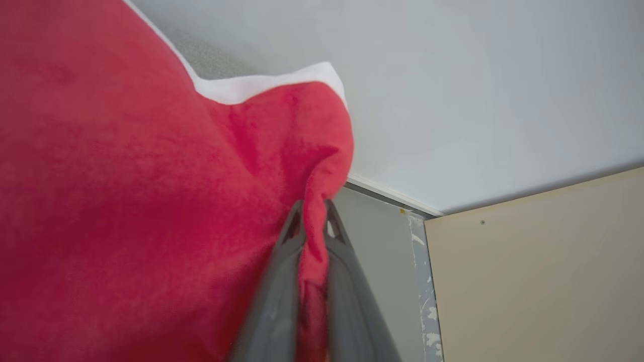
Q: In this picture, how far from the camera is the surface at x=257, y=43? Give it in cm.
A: 33.6
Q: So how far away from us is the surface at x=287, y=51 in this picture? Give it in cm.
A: 34.5
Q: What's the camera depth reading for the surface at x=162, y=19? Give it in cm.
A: 30.8
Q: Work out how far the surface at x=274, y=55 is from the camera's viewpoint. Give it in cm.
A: 35.1
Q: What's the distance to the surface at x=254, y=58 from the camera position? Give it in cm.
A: 35.5
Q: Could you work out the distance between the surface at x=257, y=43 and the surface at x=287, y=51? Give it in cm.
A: 4.1
